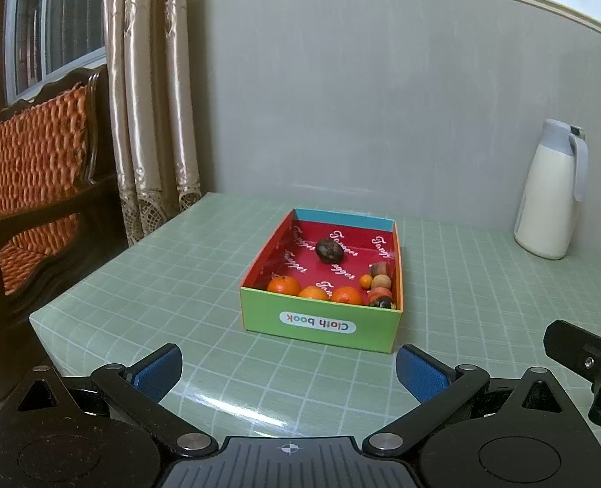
range to point (192, 374) (inches): 11.3
range to point (362, 286) (inches): 16.7
range to point (527, 472) (inches): 1.6
